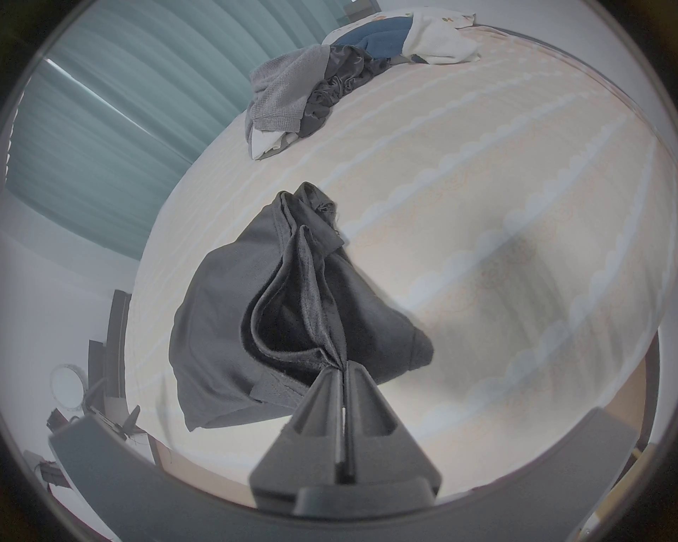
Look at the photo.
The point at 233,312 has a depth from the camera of sixteen centimetres.
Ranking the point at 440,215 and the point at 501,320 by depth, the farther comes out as the point at 440,215.
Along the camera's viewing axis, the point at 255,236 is seventeen centimetres out.
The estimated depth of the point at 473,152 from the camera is twelve centimetres.
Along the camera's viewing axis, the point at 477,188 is eleven centimetres out.
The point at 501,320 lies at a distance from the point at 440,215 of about eight centimetres.
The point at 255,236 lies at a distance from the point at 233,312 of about eight centimetres.
